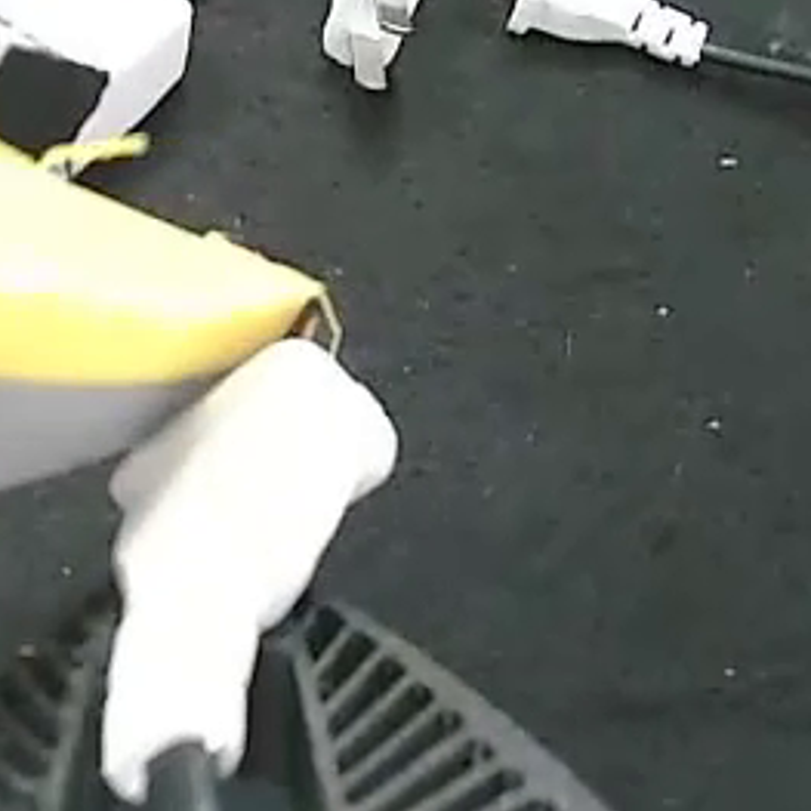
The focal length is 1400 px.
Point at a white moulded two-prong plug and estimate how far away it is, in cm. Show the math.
Location: (245, 510)
Opposite edges: (102, 756), (317, 351)
Size in the image = √((317 − 102)² + (756 − 351)²) = 459 px
Real size ≈ 3.9 cm
Depth = focal length × real size / size in the image = 1400 × 3.9 / 459 = 11.9 cm
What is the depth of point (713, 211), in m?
0.272
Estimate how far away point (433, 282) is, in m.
0.253
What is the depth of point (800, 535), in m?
0.238
